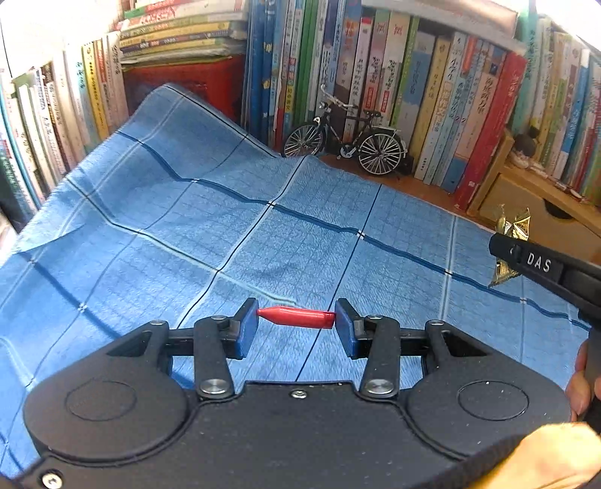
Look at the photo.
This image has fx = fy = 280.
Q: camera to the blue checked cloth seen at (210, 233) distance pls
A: 11.4 inches.
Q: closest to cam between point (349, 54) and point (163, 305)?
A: Point (163, 305).
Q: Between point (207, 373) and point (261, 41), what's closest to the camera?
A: Point (207, 373).
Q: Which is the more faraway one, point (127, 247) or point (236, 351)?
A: Point (127, 247).
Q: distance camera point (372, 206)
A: 13.0 inches.
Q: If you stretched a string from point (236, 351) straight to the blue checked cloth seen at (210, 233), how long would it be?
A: 8.4 inches.
